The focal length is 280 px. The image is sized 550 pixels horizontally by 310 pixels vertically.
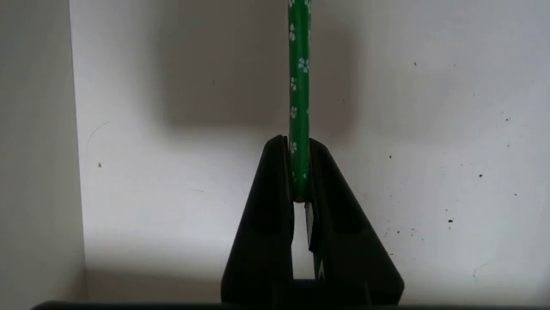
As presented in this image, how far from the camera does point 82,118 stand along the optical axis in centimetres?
14.4

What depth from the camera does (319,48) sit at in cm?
13.0

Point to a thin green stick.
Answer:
(298,52)

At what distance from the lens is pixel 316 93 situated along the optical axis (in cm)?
13.9

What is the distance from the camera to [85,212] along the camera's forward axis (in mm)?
163

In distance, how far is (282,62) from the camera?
0.135 m

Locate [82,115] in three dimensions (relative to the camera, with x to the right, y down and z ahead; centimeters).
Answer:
(-9.9, -2.0, 14.4)

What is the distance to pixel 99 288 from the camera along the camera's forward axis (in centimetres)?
18.1

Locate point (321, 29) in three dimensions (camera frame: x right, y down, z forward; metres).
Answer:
(0.022, -0.057, 0.127)

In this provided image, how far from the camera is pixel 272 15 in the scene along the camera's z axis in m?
0.126

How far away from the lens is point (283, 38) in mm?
130
